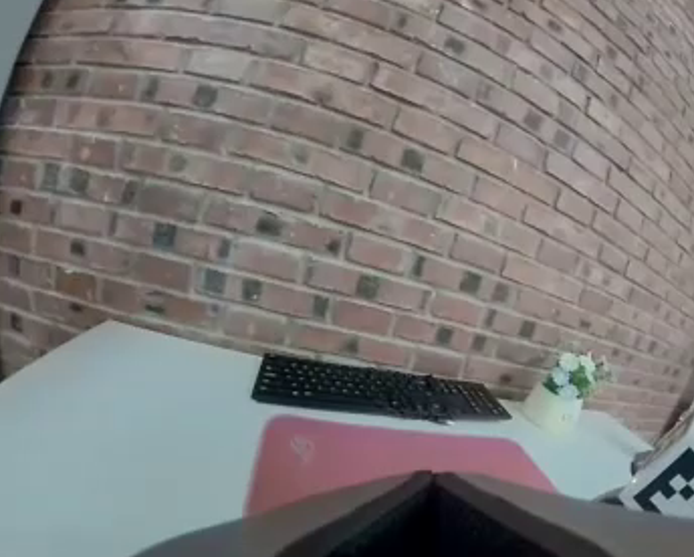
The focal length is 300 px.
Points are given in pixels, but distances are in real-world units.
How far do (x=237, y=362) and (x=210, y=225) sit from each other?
22.9cm

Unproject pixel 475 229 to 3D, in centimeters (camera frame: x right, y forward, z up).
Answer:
(23.6, 53.9, 10.0)

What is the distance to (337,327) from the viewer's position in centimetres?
55.7

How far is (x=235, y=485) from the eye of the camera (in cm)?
25.5

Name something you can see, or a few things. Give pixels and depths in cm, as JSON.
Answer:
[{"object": "brick wall", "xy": [378, 118], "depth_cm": 49.8}]

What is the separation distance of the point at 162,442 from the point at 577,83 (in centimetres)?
92.7

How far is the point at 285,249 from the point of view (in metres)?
0.529

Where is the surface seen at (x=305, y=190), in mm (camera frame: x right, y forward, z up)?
(-70, 514, 144)

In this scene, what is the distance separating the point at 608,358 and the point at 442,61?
837 mm

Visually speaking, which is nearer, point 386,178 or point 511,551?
point 511,551

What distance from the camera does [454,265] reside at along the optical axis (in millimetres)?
550

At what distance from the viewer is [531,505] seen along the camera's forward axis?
0.194 feet

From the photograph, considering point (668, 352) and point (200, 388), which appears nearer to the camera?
point (200, 388)

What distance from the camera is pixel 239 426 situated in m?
0.344

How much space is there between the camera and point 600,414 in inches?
22.67

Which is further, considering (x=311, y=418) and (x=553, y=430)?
(x=553, y=430)

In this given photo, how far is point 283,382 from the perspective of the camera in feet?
1.432

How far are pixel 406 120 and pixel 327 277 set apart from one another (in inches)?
11.95
